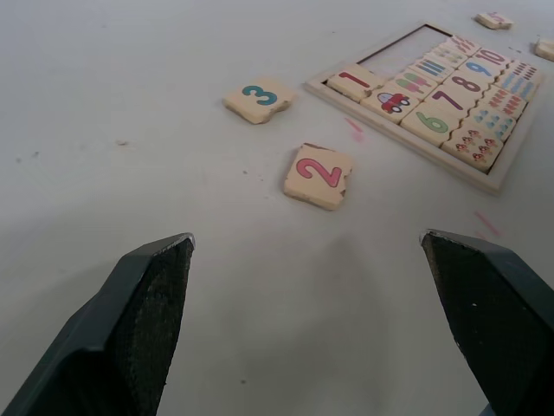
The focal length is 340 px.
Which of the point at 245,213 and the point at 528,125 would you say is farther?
the point at 528,125

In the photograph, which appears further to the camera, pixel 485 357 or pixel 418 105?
pixel 418 105

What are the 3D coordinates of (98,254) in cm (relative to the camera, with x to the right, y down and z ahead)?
(-6.3, 1.6, 11.9)

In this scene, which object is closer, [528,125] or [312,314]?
[312,314]

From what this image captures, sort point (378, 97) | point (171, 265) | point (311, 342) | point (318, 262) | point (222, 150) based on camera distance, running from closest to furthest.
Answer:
point (171, 265) < point (311, 342) < point (318, 262) < point (222, 150) < point (378, 97)

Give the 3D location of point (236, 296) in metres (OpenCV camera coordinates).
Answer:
(-0.014, 0.031, 0.117)

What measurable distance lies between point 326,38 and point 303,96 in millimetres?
92

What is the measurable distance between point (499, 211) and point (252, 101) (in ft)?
0.461

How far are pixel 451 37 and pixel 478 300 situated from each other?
308mm

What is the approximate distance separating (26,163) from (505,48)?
396mm

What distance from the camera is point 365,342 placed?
4.52 inches

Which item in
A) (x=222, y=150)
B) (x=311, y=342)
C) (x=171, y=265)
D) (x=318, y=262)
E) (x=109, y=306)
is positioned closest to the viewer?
(x=109, y=306)

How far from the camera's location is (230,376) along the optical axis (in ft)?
0.329

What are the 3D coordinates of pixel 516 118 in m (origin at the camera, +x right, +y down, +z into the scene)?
(0.162, -0.060, 0.229)

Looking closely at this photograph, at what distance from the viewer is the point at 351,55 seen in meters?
0.254

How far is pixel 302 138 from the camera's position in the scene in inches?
7.16

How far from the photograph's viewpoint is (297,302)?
120mm

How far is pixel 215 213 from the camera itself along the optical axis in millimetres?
139

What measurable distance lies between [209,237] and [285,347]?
1.93 inches

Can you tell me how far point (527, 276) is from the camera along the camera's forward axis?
67 millimetres

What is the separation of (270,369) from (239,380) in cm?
1.0

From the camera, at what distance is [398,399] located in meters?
0.105

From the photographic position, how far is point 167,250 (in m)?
0.081
